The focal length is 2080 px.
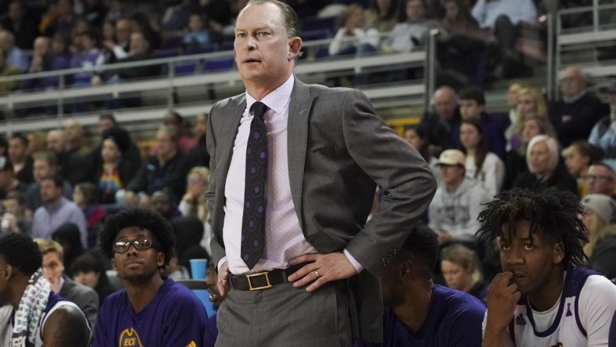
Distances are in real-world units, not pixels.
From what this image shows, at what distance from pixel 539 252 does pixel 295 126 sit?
1054 millimetres

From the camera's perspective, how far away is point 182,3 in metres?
28.1

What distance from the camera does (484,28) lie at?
18.3 m

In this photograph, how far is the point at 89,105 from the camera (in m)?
27.1

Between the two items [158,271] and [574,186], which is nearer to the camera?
[158,271]

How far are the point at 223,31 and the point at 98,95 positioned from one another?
1846mm

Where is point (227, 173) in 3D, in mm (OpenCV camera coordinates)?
(-271, -1, 7039)

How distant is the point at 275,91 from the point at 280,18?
253 mm

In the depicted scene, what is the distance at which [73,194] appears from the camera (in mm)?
22625

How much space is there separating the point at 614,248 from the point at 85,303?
11.4 ft

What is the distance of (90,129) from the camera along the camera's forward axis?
26.6 metres

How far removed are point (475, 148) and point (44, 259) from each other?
4236 millimetres

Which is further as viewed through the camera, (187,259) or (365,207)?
(187,259)

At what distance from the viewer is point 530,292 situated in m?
7.36

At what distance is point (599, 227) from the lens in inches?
519

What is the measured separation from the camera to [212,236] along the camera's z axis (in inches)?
294

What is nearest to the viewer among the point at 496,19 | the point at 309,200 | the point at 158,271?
the point at 309,200

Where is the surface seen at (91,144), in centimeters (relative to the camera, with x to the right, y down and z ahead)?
(-257, -34, 2470)

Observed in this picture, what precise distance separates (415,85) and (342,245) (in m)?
13.6

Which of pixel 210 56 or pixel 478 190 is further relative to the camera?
pixel 210 56

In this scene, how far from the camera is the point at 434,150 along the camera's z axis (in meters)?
17.5

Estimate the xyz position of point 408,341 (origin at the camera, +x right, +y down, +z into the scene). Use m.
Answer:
(0.41, 0.69, 8.52)

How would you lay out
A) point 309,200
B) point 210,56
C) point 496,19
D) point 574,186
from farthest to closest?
1. point 210,56
2. point 496,19
3. point 574,186
4. point 309,200
